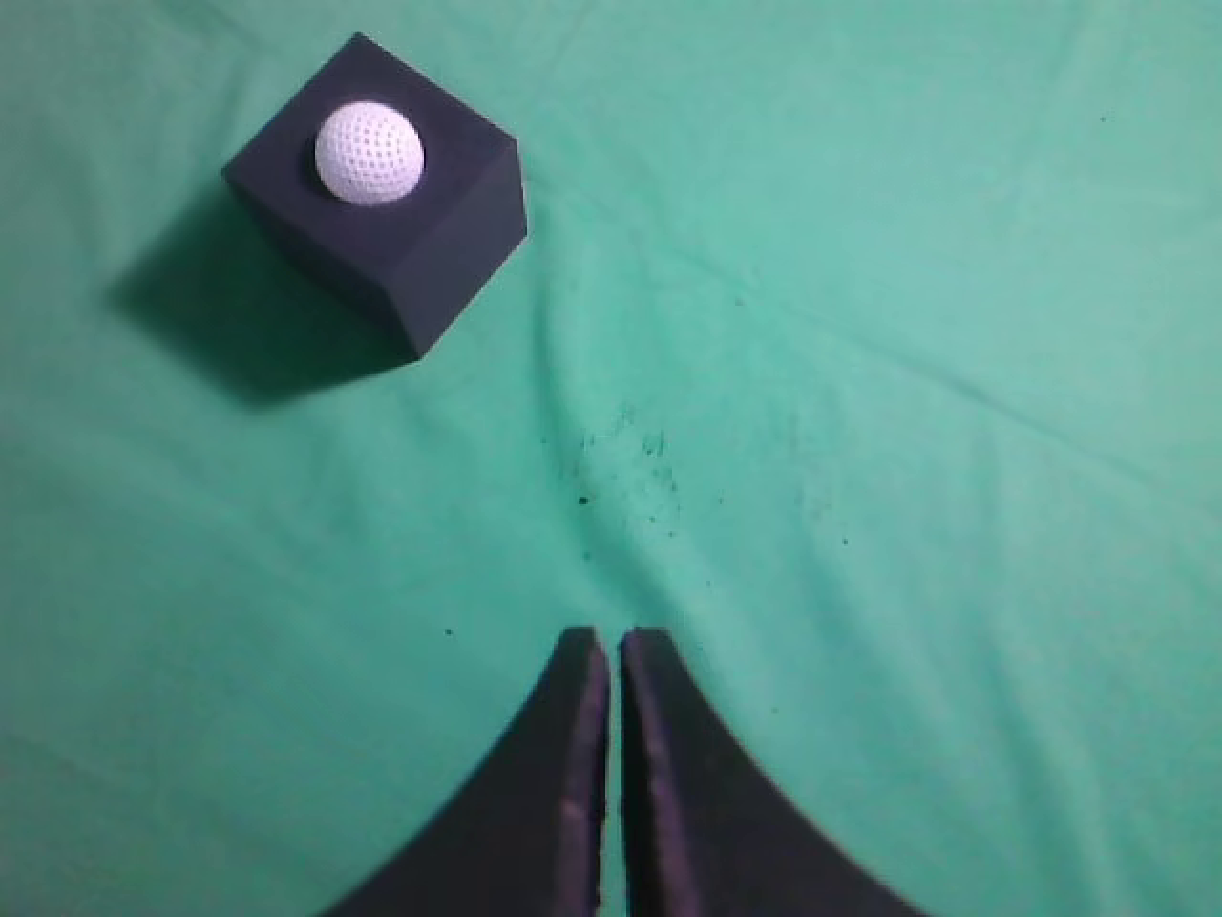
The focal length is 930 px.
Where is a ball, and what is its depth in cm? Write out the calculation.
Position in the image: (365, 151)
Edges: (316, 153), (422, 153)
Apparent span = 422 - 316 = 106 px
Real span ~ 3.9 cm
Distance from the camera = focal length * real span / apparent span = 930 * 3.9 / 106 = 34.2 cm
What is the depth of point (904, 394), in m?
0.427
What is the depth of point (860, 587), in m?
0.402
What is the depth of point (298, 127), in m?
0.361
